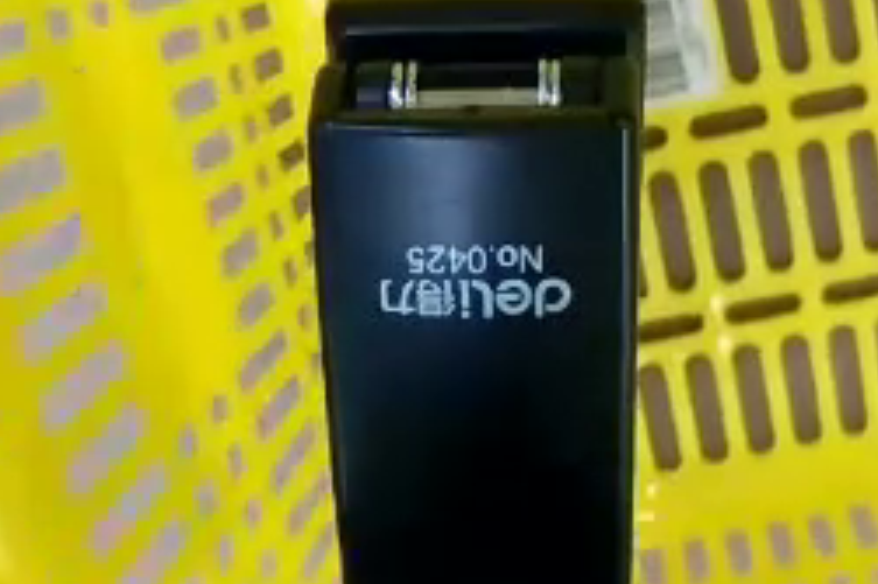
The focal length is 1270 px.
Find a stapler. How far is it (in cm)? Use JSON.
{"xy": [480, 505], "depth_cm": 10.6}
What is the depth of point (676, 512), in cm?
36.4
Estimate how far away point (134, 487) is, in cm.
21.9
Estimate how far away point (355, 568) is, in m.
0.109
